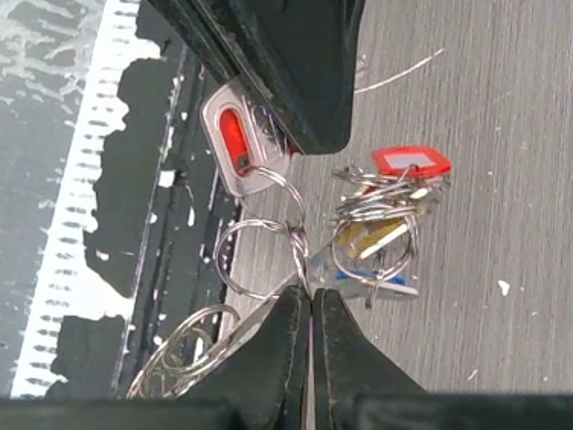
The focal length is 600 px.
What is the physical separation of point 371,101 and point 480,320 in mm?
177

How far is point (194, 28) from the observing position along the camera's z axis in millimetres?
122

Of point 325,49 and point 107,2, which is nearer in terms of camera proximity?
point 325,49

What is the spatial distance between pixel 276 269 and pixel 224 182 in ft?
0.968

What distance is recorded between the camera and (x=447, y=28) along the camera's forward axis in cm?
45.4

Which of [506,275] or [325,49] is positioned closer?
[325,49]

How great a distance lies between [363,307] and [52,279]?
21.7 cm

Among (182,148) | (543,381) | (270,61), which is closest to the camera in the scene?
(270,61)

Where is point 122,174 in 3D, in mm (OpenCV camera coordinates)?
(-117, -29, 437)

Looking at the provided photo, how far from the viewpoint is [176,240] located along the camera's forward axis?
427 millimetres

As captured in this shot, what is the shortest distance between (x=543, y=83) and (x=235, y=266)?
267mm

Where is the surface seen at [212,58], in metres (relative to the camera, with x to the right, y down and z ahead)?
(-0.015, -0.033, 0.127)

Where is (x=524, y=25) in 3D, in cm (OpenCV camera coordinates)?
(18.4, -14.6, 45.2)

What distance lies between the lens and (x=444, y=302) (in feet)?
1.349

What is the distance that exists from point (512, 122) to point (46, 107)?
0.344 m

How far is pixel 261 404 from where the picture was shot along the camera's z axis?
0.076 m

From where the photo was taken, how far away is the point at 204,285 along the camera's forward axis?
0.420 metres

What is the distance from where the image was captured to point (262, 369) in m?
0.091

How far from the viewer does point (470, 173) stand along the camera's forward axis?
16.91 inches

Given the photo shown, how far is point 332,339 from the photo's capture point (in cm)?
10.4

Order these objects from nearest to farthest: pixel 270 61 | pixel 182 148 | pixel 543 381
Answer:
pixel 270 61 < pixel 543 381 < pixel 182 148

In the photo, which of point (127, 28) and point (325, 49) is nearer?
point (325, 49)
